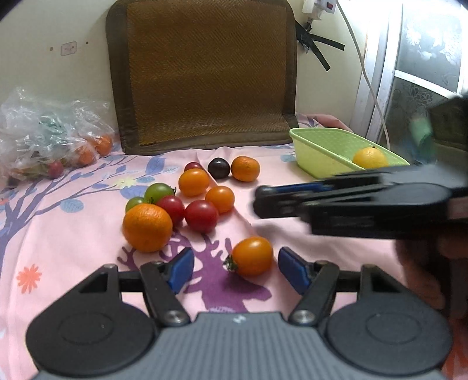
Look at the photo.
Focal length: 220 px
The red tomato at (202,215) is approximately 29 mm in width.
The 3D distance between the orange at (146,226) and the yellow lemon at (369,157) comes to 291 mm.
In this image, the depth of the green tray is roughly 252 mm.
